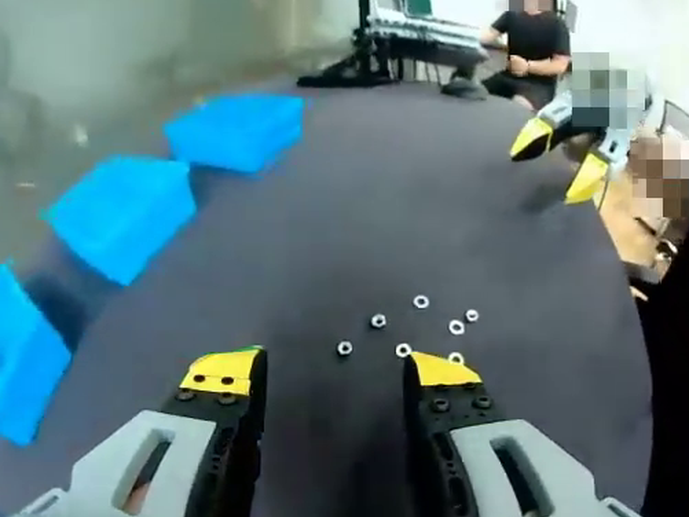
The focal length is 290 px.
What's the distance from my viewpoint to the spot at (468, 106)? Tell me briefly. Maybe 46.7 cm.
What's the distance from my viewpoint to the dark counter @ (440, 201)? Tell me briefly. Maybe 26.1 cm.
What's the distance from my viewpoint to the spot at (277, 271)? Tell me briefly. Maybe 20.9 cm.
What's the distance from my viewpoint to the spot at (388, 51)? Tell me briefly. Maybe 54.3 cm.
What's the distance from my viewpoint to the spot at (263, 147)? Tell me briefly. Maybe 30.4 cm.
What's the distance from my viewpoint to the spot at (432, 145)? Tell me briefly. Maybe 34.4 cm.
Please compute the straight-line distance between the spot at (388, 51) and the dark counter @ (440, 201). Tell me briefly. Best guess: 50.5 cm.
